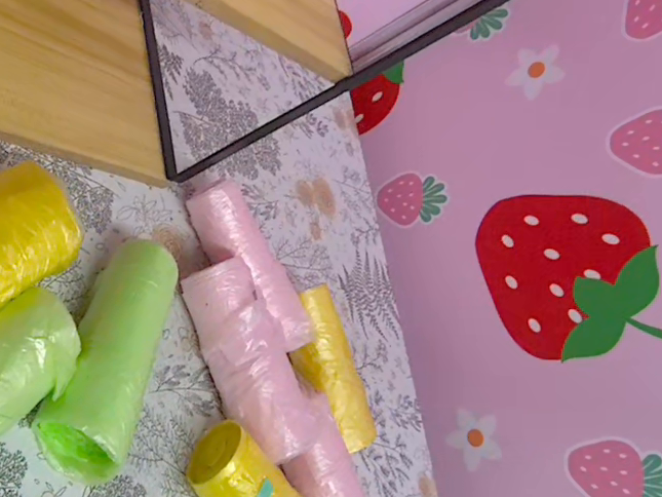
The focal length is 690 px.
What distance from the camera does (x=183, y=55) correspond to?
2.011 feet

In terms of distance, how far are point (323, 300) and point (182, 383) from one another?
0.501 ft

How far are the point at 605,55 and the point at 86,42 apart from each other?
562 mm

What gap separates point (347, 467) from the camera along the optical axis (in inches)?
21.60

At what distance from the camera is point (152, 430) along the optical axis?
0.447 m

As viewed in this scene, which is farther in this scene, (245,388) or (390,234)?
(390,234)

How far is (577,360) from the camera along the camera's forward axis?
2.537ft

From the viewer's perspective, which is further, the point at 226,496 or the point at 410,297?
the point at 410,297

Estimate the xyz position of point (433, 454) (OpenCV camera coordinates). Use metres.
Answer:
(0.103, 0.215, 0.824)

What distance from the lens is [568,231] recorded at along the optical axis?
79.9 cm

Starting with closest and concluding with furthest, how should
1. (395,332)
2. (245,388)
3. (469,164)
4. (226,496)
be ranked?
(226,496)
(245,388)
(395,332)
(469,164)

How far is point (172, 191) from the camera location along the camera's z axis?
0.541 m

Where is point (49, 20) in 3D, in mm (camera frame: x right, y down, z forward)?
(-204, -155, 463)

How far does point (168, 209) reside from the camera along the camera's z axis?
531 millimetres

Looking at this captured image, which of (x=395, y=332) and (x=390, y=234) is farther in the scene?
(x=390, y=234)

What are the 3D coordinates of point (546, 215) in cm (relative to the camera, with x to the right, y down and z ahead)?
(21.7, -3.4, 81.2)

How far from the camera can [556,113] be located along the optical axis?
82.3cm

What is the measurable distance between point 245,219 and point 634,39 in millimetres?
486

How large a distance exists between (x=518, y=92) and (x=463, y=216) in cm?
14.3

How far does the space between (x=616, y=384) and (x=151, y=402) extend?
488mm

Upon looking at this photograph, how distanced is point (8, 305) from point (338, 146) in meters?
0.527

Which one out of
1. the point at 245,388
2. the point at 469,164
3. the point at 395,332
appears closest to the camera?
the point at 245,388

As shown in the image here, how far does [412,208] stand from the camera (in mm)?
892
